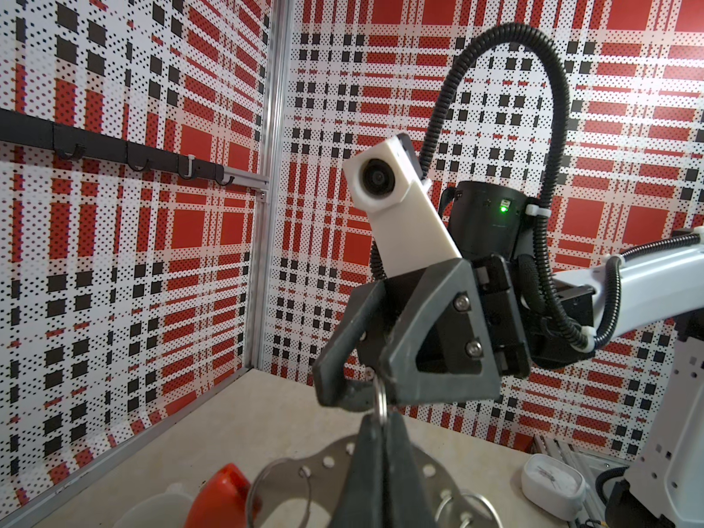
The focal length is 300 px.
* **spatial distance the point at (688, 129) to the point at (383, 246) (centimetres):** 73
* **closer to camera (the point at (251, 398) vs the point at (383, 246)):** point at (383, 246)
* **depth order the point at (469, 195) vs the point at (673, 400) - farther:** point at (673, 400)
